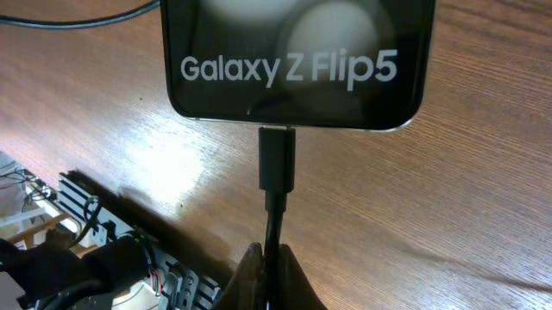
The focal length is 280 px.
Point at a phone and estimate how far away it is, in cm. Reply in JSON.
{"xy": [290, 63], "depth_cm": 7.0}
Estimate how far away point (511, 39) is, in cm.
20.1
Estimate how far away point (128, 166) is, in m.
0.40
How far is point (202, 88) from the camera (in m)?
0.08
